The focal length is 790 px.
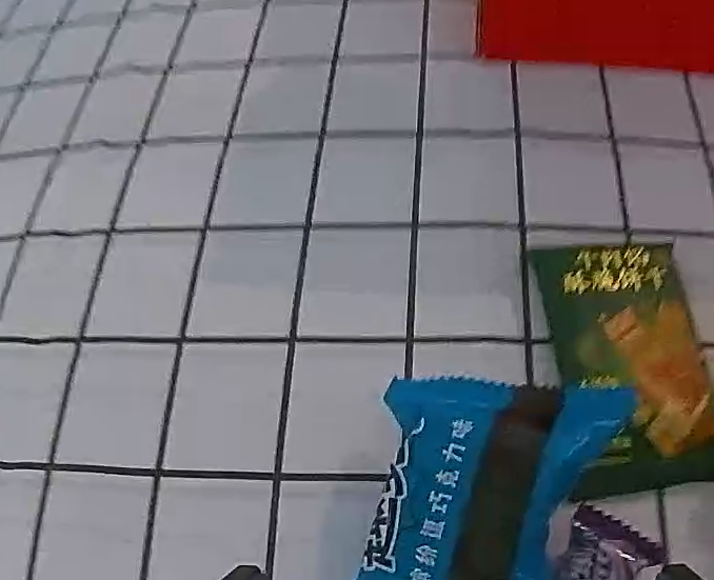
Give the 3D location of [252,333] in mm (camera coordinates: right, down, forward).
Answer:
(-35, 14, 259)

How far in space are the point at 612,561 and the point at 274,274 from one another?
0.15 metres

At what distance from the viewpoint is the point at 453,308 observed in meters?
0.26

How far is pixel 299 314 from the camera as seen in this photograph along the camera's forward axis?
26.1 cm

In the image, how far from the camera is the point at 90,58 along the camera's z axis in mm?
355

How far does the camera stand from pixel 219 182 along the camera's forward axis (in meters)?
0.30

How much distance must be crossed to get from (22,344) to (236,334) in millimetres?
81

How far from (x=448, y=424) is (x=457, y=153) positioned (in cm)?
13.6

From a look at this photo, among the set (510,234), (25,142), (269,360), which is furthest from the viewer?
(25,142)

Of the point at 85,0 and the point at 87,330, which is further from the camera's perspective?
the point at 85,0

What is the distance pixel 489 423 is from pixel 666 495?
2.72 inches

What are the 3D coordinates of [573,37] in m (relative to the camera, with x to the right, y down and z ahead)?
(0.086, -0.107, 0.307)

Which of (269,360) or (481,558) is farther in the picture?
(269,360)

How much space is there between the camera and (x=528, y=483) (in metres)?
0.18

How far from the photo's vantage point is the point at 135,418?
24.5cm

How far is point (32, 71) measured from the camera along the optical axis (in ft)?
1.17

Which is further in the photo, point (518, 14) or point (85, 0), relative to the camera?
point (85, 0)

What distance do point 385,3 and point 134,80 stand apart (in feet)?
0.39

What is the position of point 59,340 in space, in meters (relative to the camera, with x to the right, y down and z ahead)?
(-0.105, 0.015, 0.265)

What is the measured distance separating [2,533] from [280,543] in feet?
0.30

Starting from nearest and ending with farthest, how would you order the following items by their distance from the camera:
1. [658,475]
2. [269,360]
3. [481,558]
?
[481,558] < [658,475] < [269,360]

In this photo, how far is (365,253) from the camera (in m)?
0.27

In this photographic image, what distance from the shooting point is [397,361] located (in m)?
0.25
